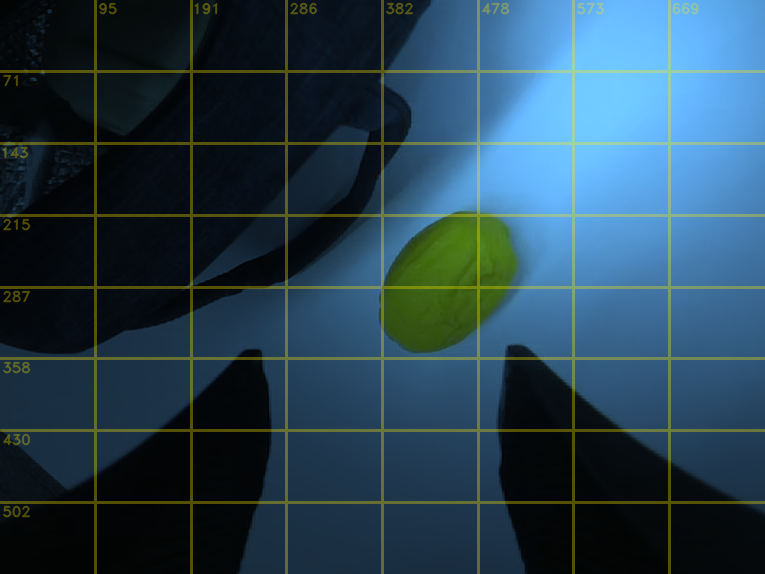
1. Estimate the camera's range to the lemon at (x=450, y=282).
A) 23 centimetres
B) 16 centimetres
A
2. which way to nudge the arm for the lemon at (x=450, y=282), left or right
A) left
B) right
B
